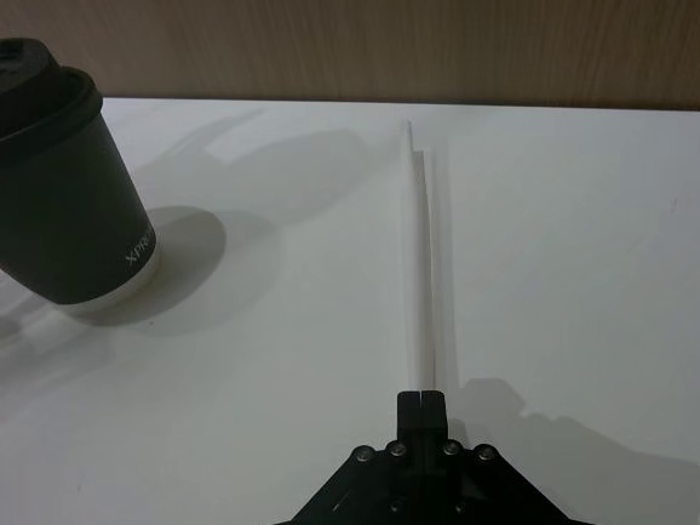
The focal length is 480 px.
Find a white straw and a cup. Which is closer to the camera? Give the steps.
White straw: pixel (420, 243), depth ≈ 25.3 cm
Cup: pixel (67, 182), depth ≈ 19.0 cm
Comparison: 19.0 < 25.3
Answer: cup
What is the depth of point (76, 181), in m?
0.193
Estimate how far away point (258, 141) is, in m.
0.344
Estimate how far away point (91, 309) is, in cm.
23.8
